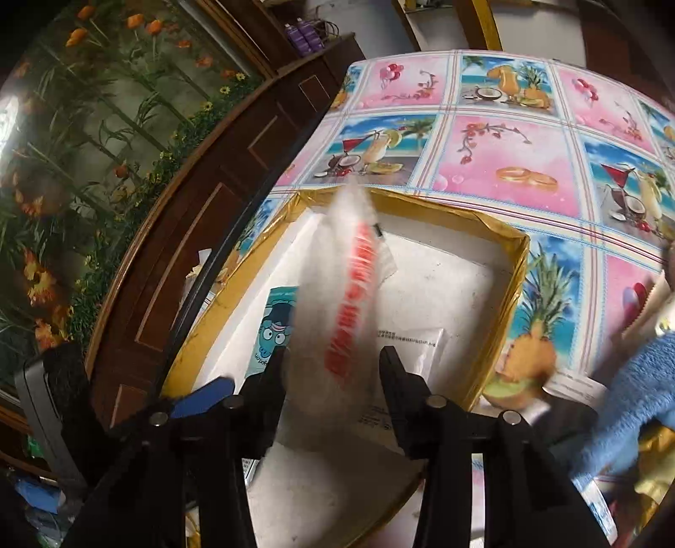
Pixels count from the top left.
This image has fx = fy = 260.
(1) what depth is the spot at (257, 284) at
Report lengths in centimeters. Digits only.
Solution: 22.0
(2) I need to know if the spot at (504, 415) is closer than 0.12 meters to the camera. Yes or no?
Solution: yes
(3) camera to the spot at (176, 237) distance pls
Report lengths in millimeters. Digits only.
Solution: 777
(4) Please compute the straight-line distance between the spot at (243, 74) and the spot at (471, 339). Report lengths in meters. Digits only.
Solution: 1.256
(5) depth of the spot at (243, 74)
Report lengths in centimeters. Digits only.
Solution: 80.0
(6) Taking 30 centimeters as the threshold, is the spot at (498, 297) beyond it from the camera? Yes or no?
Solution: no
